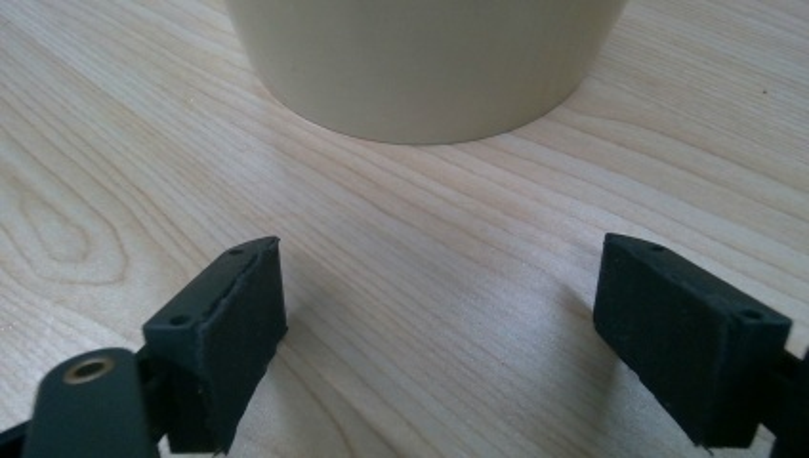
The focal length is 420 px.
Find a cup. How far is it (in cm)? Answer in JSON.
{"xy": [411, 71], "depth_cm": 10.4}
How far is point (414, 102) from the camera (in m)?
0.11
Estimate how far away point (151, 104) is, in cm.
13.9
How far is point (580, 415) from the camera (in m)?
0.09
